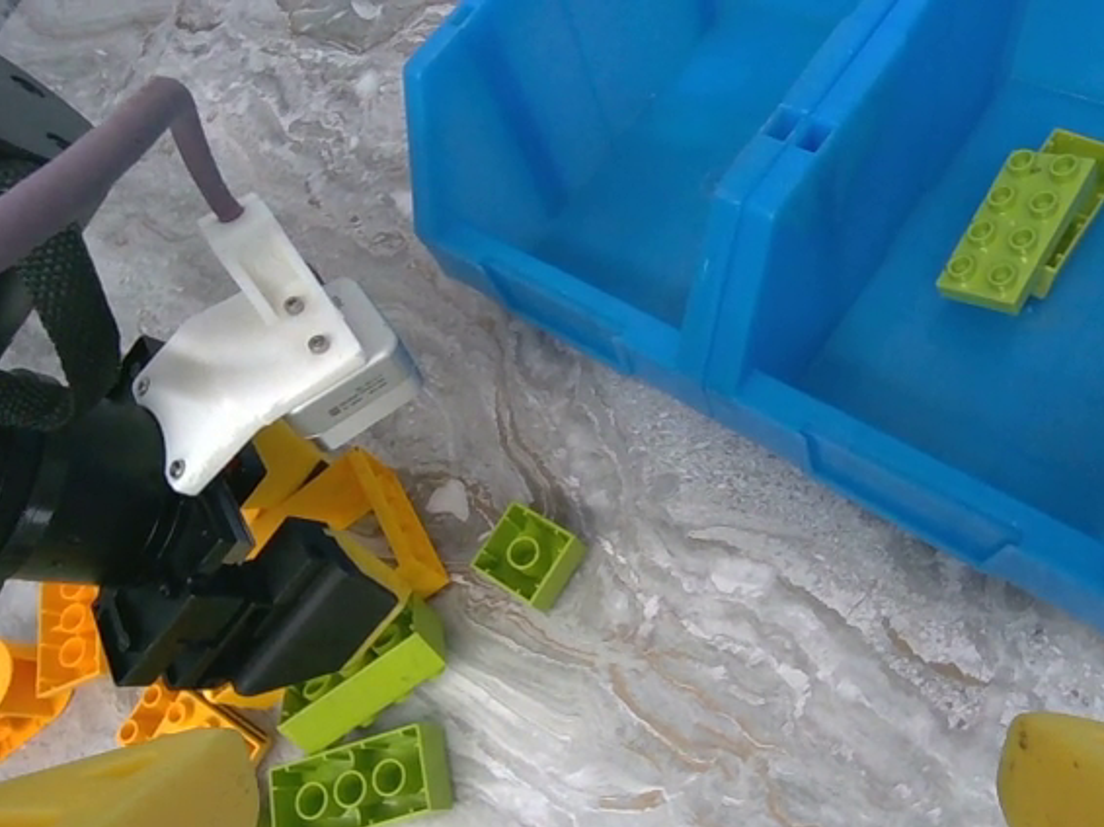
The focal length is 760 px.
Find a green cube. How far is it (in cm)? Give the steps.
Pixel: (346, 790)
Opposite edges: (272, 812), (446, 761)
Size in the image = sqrt((446 - 272)**2 + (812 - 761)**2) = 181 px
Physical size ~ 6.8 cm
Depth = focal length * physical size / size in the image = 760 * 6.8 / 181 = 28.6 cm
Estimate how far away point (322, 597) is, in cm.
24.1
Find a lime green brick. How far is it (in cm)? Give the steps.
Pixel: (1030, 205)
Opposite edges: (974, 303), (1064, 155)
Size in the image = sqrt((1064 - 974)**2 + (303 - 155)**2) = 173 px
Physical size ~ 6.6 cm
Depth = focal length * physical size / size in the image = 760 * 6.6 / 173 = 29.0 cm
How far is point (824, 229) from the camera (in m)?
0.258
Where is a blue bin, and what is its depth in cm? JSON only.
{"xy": [722, 194], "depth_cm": 23.0}
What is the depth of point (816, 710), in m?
0.274
